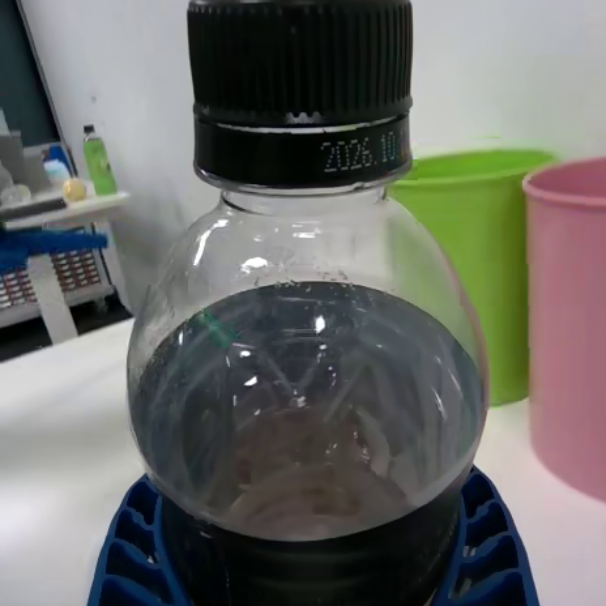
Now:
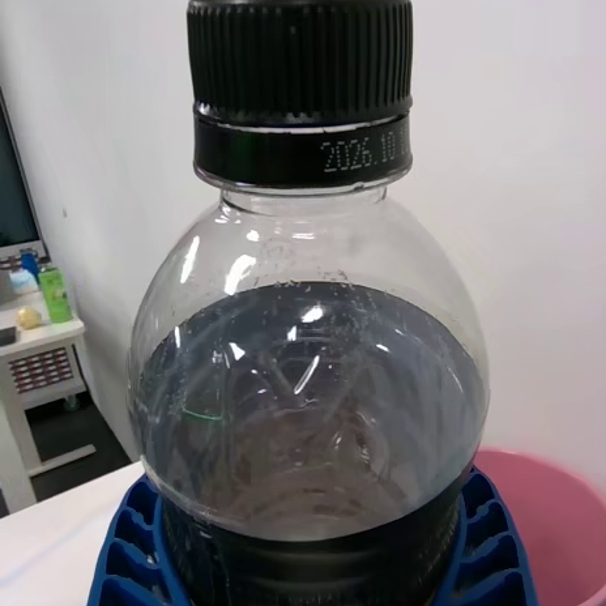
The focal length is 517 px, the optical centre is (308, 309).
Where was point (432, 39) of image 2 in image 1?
out of view
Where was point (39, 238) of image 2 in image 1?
[60, 139]
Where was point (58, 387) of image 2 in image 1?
[87, 290]
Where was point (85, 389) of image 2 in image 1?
[113, 292]
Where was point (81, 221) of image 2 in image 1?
[116, 99]
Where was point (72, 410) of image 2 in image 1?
[101, 312]
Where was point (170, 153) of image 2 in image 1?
out of view
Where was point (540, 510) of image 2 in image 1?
out of view
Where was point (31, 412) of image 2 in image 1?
hidden
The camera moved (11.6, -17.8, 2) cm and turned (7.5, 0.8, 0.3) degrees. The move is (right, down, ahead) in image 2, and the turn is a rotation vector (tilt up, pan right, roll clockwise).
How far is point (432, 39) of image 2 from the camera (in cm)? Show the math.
Same point in image 1: out of view, so can't triangulate
Depth by eye ≈ 37.2 cm
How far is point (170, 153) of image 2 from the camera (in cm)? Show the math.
Same point in image 1: out of view, so can't triangulate
Depth by eye ≈ 89.7 cm
